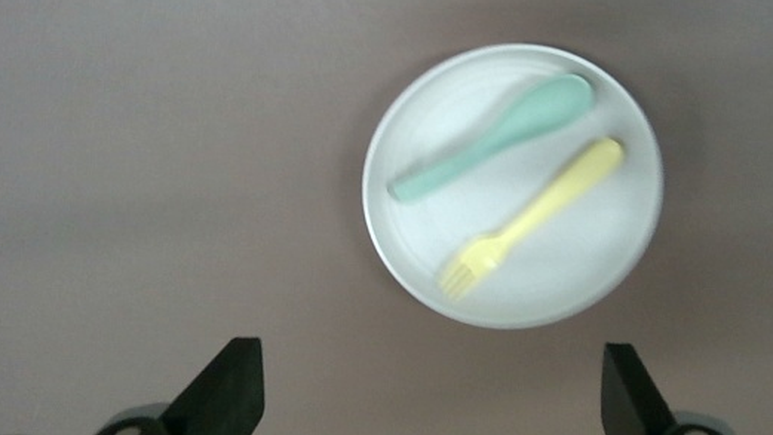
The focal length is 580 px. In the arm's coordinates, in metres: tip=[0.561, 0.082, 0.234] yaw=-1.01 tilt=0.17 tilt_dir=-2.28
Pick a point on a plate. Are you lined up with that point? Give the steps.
Plate: pixel (563, 272)
Going straight down, the gripper lands at: (437, 166)
Offset right in the image ~ 0.088 m
Offset up in the image ~ -0.085 m
Image right, in the arm's axes = (cos(yaw), sin(yaw)) = (cos(-1.01), sin(-1.01)) = (0.532, -0.847)
Image up, in the arm's axes = (-sin(yaw), cos(yaw)) = (0.847, 0.532)
Move = offset right * image right + offset up * image up = 0.088 * (0.532, -0.847) + (-0.085) * (0.847, 0.532) = (-0.025, -0.120) m
New position = tip + move = (0.561, 0.082) + (-0.025, -0.120) = (0.536, -0.038) m
Length of the move = sqrt((-0.025)**2 + (-0.120)**2) = 0.123 m
Lined up (within 0.02 m)? 0.123 >= 0.02, so no
